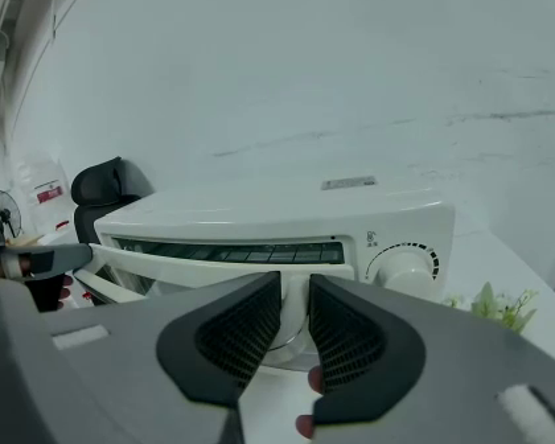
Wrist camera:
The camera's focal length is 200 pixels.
Which one is farther, camera-wise: pixel <361, 279> or pixel <361, 221>?
1. pixel <361, 221>
2. pixel <361, 279>
2.
Find the distance between pixel <389, 216> and the camera.
1. 360 mm
2. 169 mm
3. 247 mm
4. 116 mm
4.
Let me know the depth of pixel <194, 58>.
1. 139 mm
2. 415 mm
3. 80 mm
4. 240 mm
2.
What is the depth value of pixel <163, 21>?
1. 709 mm
2. 380 mm
3. 204 mm
2.
Is the separation between pixel <406, 319> and the camera under 32 mm?
1. Yes
2. No
2.
